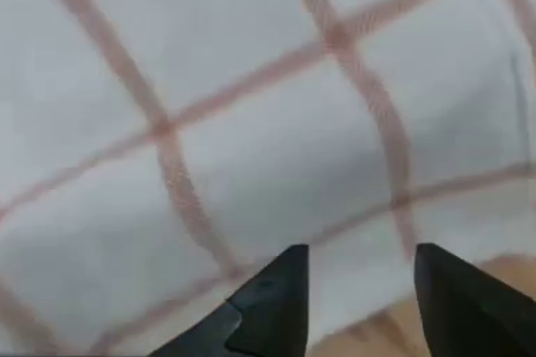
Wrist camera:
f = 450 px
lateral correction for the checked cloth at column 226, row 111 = Left.
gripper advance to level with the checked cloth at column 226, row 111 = 5.5 centimetres.
